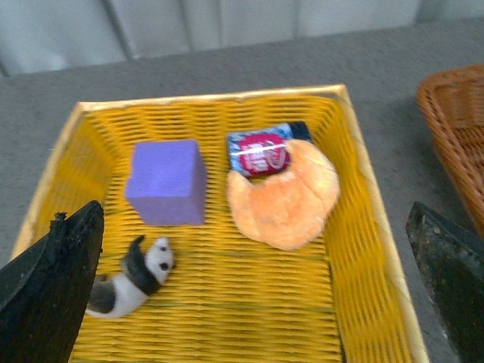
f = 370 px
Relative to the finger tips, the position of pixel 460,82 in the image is higher.
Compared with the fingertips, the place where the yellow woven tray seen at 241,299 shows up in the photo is lower.
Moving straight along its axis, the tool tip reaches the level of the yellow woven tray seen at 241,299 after 12.1 centimeters.
